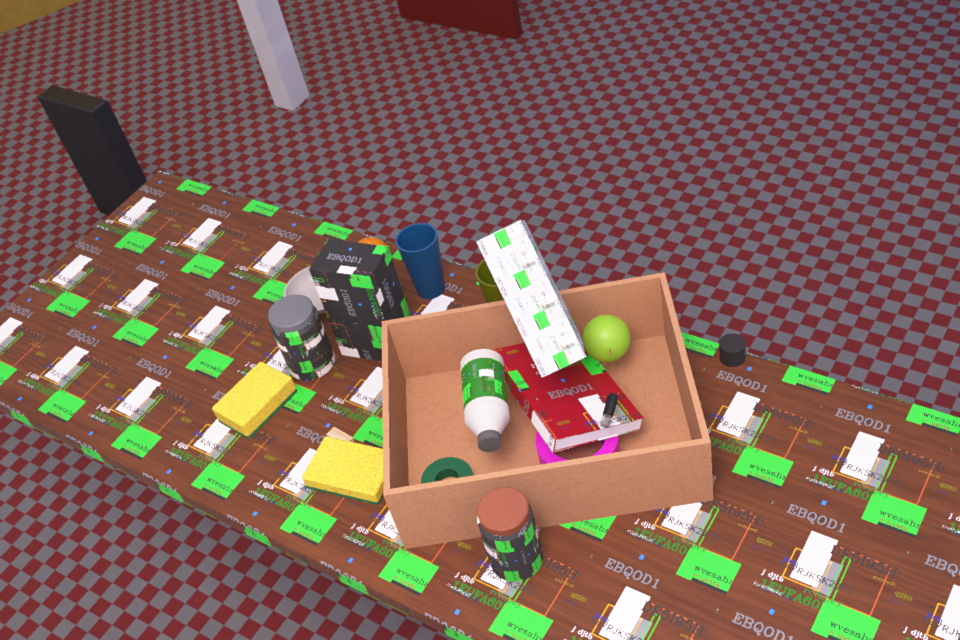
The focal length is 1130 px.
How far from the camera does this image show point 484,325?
1592 mm

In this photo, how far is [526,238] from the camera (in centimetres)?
132.2

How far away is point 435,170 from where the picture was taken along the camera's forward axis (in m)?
3.213

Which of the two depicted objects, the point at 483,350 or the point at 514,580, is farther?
the point at 483,350

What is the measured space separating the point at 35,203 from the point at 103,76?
2.214ft

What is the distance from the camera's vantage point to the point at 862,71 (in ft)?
10.457

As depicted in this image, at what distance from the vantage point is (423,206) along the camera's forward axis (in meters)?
3.110

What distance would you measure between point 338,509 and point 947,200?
1.917 meters

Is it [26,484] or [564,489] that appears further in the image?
[26,484]

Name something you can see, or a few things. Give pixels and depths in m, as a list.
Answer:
- box (358, 294): 1.594 m

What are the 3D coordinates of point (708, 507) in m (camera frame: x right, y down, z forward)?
(0.288, 0.237, 1.421)

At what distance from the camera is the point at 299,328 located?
1615 mm

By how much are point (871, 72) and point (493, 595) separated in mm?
2338

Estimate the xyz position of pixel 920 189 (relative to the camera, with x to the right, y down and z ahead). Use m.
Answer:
(1.102, -0.326, 2.816)

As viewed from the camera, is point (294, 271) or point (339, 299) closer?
point (339, 299)

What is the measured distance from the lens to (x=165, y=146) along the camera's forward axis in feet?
11.608

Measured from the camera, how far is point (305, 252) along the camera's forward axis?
1905mm

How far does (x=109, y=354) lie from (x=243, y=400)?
309 millimetres
